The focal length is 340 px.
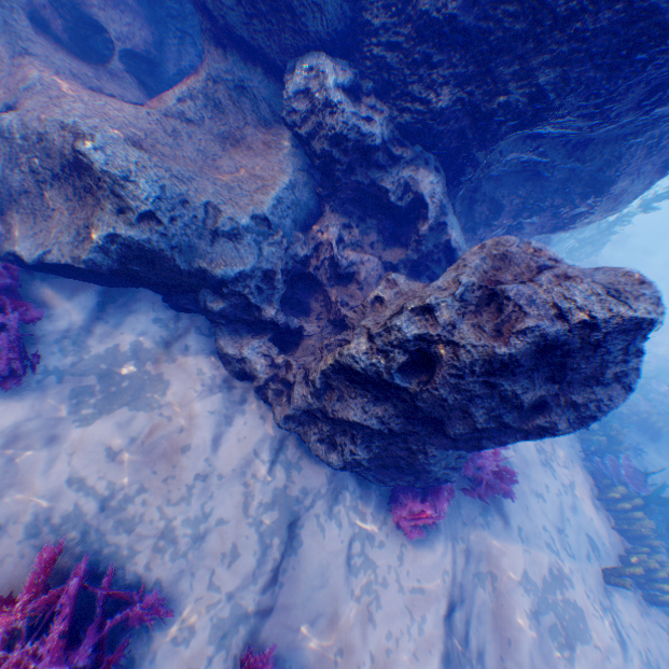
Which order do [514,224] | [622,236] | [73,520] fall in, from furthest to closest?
1. [622,236]
2. [514,224]
3. [73,520]

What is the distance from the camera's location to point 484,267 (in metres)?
3.53

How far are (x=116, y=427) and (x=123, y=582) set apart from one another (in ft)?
5.36

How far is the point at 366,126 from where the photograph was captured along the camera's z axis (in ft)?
14.1

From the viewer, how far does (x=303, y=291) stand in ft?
17.0

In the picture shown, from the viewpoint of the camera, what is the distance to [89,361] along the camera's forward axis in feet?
14.8

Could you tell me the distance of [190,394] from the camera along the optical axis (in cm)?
462

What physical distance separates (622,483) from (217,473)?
930 cm

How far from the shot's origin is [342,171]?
4.70 m

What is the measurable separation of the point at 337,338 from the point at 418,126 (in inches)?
116

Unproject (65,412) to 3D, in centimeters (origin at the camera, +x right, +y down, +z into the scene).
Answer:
(-326, 94, 414)

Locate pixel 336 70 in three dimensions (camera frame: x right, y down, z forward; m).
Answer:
(0.02, -3.31, 4.29)

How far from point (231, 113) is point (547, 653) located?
914 centimetres

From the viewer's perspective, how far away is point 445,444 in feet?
13.0

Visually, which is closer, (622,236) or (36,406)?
(36,406)

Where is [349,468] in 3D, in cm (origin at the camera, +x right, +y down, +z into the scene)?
(18, 163, 423)

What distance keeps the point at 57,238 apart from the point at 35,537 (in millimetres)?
3291

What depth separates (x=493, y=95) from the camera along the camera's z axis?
3.91m

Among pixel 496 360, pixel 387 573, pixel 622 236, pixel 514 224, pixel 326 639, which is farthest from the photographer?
pixel 622 236

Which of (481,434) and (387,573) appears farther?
(387,573)

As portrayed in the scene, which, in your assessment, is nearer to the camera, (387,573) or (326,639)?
(326,639)

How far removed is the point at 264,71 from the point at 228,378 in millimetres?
4316

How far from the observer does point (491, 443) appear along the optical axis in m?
3.86
